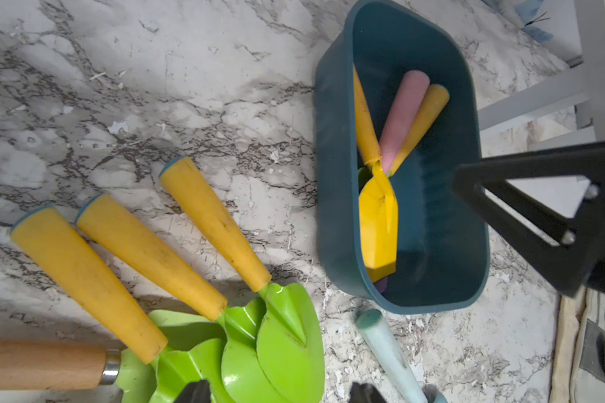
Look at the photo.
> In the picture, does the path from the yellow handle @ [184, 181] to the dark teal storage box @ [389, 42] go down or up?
Up.
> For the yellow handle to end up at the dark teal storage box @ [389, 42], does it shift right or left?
Right.
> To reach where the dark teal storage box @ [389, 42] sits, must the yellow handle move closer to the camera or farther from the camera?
Farther.
